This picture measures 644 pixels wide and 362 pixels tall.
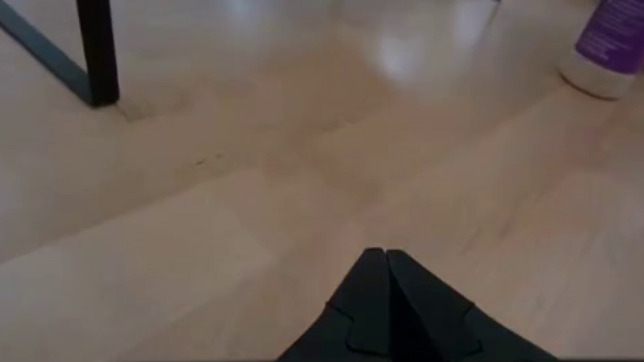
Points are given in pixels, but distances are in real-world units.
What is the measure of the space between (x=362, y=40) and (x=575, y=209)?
0.17m

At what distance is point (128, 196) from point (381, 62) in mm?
179

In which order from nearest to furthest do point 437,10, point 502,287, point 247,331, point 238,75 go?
point 247,331 → point 502,287 → point 238,75 → point 437,10

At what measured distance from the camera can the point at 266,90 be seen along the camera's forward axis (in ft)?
0.75

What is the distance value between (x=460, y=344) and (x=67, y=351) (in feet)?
0.34

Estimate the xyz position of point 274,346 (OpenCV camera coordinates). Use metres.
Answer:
(-0.013, 0.047, 0.126)

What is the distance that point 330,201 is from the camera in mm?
176

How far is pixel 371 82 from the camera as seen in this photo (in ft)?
0.84

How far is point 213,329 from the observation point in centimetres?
12.6

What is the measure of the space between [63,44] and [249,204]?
0.14 meters

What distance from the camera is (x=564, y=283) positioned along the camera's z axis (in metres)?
0.17

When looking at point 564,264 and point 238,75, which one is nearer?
point 564,264

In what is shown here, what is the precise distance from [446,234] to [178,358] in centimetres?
10.8

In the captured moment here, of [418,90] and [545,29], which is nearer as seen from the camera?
[418,90]

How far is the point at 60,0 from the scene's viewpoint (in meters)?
0.26

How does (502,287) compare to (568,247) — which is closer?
(502,287)

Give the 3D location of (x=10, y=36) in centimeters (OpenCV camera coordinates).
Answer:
(-14.9, -6.9, 22.1)

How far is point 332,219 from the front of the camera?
16.8 centimetres

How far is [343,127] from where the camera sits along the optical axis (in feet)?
0.71

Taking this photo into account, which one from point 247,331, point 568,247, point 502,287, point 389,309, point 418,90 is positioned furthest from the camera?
point 418,90

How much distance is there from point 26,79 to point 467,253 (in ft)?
0.65

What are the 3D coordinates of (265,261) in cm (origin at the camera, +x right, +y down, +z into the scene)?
(-1.9, 2.7, 14.8)

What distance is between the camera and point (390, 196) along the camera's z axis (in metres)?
0.18
